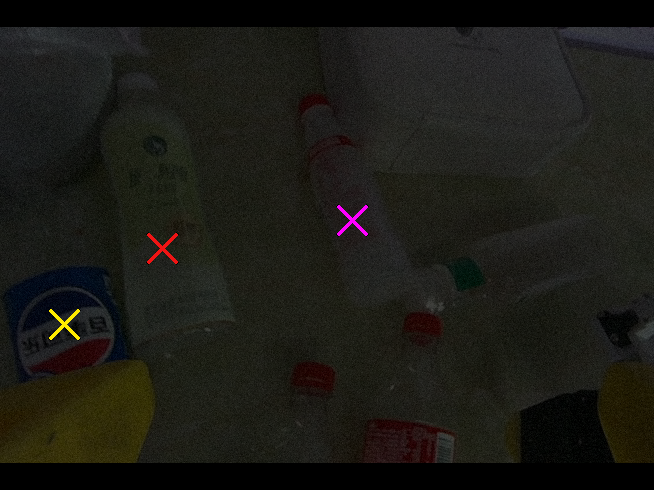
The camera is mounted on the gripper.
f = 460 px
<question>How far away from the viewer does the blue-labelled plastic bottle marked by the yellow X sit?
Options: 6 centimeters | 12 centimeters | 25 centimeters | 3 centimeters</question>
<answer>25 centimeters</answer>
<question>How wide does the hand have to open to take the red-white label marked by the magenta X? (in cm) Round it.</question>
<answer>4 centimeters</answer>
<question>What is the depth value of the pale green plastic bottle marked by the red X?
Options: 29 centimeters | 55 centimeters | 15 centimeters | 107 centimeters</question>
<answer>29 centimeters</answer>
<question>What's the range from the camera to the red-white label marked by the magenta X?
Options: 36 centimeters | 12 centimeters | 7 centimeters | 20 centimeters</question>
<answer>36 centimeters</answer>
